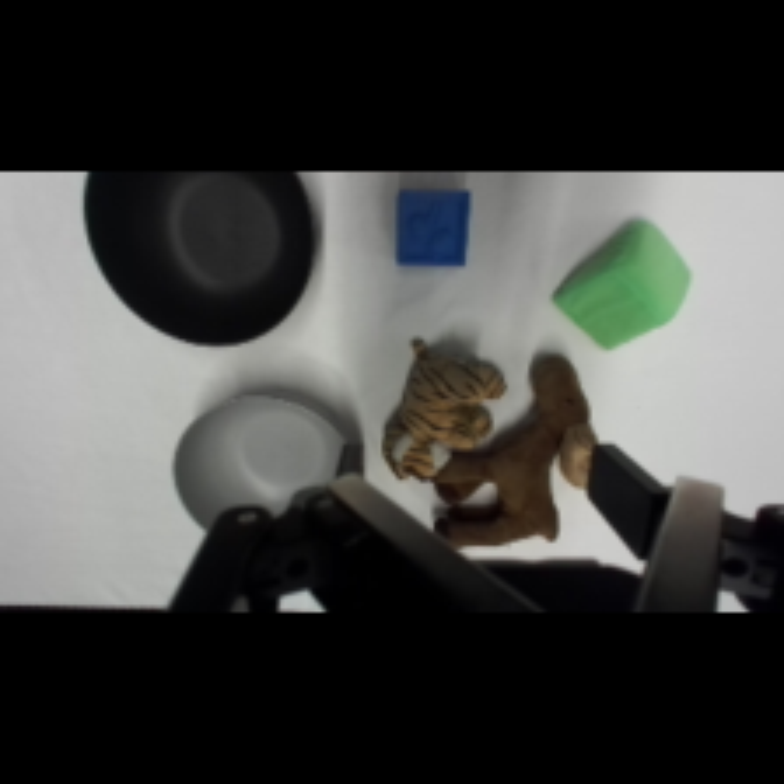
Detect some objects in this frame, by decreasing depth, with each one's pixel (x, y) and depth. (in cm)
- gray bowl: [260, 449], 45.9 cm
- brown stuffed animal: [519, 470], 42.2 cm
- tiger plush toy: [439, 414], 39.8 cm
- black bowl: [204, 257], 38.9 cm
- green block: [635, 285], 35.5 cm
- blue cube: [432, 225], 33.4 cm

